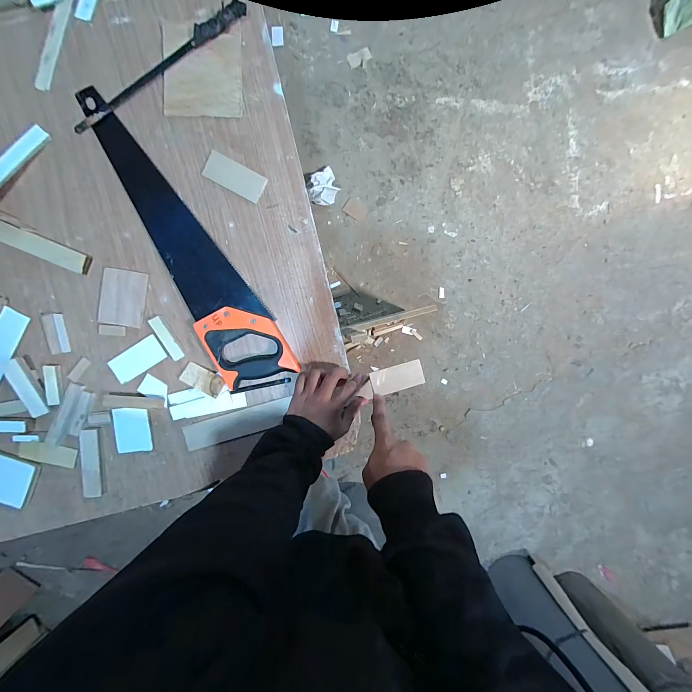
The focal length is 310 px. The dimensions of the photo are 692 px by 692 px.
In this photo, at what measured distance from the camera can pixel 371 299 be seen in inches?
50.22

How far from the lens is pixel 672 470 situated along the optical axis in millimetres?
1401

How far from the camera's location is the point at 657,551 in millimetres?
1397

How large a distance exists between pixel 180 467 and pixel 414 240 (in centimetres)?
113.0

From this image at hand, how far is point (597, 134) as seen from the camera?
1.31m

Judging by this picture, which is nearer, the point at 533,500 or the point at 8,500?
the point at 8,500

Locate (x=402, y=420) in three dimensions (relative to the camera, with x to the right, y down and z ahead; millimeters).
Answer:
(237, 311, 1326)

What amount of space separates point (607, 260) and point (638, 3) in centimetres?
106.9

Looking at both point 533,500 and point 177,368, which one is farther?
point 533,500

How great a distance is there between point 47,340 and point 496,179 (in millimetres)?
1500

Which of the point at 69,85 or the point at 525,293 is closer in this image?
the point at 69,85

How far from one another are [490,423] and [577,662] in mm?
751

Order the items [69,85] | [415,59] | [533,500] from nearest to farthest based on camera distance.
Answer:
[69,85], [415,59], [533,500]

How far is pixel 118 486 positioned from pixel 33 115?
603 mm

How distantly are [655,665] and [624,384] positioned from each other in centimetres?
97.0

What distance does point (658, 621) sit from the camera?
4.637 feet

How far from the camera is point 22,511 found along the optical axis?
52.8cm

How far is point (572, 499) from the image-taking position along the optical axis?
1.35 meters

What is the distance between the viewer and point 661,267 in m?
1.35

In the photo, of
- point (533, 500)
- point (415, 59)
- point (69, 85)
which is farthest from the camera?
point (533, 500)

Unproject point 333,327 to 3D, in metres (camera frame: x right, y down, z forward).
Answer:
(-0.020, -0.031, 0.527)

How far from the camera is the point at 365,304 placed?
1277 mm

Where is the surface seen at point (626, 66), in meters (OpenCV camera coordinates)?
(1.163, -1.160, 1.303)
